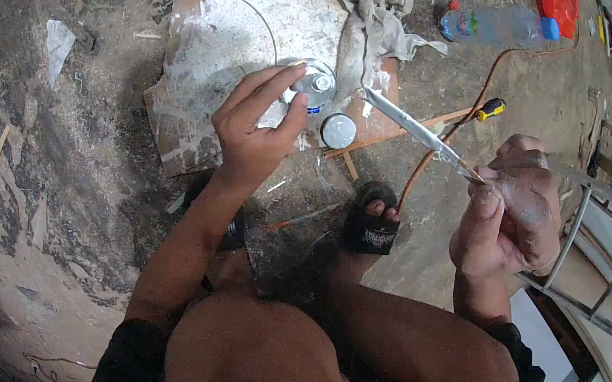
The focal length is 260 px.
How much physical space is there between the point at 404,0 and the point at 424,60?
0.428ft

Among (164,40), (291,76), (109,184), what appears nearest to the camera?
(291,76)

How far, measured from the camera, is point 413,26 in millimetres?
369

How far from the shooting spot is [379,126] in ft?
1.428

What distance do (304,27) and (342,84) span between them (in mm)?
107

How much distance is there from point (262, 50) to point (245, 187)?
0.691 ft

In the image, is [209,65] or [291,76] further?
[209,65]

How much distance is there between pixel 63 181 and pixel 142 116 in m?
0.214

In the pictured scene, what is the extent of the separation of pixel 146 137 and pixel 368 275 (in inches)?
22.39

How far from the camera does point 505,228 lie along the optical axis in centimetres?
13.7

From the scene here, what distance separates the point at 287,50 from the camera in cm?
35.0

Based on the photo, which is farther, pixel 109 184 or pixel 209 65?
pixel 109 184

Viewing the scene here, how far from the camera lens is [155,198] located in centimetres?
40.6

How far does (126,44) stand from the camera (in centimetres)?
28.3

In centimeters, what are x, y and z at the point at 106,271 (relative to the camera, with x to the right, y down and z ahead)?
(-42.2, 18.1, 42.1)

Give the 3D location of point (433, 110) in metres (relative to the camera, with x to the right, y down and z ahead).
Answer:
(0.252, -0.154, 0.452)

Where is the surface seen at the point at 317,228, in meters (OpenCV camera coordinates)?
(0.023, 0.074, 0.508)

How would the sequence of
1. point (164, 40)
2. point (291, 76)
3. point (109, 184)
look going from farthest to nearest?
point (109, 184) > point (164, 40) > point (291, 76)

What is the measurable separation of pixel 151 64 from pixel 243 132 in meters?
0.239

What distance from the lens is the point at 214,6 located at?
0.950ft

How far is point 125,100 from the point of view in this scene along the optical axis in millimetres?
322

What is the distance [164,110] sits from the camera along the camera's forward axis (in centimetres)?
34.6

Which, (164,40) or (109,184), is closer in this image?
(164,40)
